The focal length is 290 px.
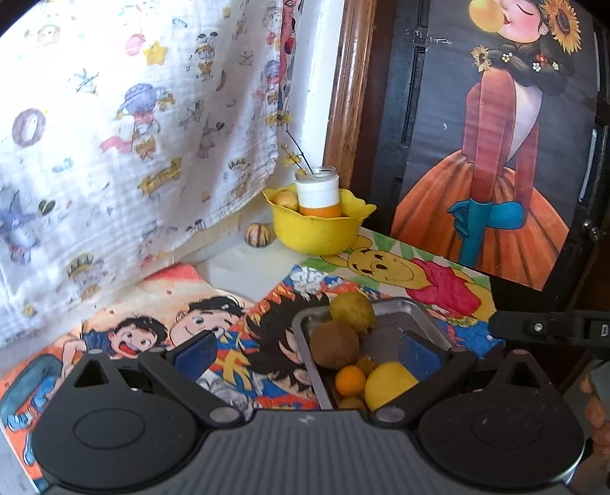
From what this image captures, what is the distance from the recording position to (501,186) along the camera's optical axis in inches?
26.26

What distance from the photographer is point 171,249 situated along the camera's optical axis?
1.224 ft

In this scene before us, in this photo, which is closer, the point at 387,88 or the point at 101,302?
the point at 101,302

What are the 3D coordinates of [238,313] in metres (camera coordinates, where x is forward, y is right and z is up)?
(0.377, -0.095, -0.069)

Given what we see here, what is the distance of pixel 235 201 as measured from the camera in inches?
18.73

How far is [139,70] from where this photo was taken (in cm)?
19.6

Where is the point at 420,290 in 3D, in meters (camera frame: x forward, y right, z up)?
(0.467, 0.198, -0.046)

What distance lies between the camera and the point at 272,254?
54.1cm

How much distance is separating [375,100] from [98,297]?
31.34 inches

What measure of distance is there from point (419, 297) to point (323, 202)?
9.38 inches

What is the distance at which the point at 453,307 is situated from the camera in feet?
1.424

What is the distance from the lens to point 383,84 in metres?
0.680

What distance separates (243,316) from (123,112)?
0.958 feet

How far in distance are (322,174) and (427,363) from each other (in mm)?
444

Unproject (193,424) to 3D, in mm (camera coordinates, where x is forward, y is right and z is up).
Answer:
(53, -26, -36)

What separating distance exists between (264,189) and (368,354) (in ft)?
1.242

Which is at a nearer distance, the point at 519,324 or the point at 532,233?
the point at 519,324

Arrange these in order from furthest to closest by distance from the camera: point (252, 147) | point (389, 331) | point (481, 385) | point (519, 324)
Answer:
point (252, 147)
point (389, 331)
point (519, 324)
point (481, 385)

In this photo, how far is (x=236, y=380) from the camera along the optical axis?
0.899 ft

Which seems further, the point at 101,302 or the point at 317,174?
the point at 317,174

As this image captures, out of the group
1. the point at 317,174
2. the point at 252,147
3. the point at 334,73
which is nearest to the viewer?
the point at 252,147

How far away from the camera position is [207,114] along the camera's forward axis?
1.087ft

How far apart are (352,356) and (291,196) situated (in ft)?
1.130
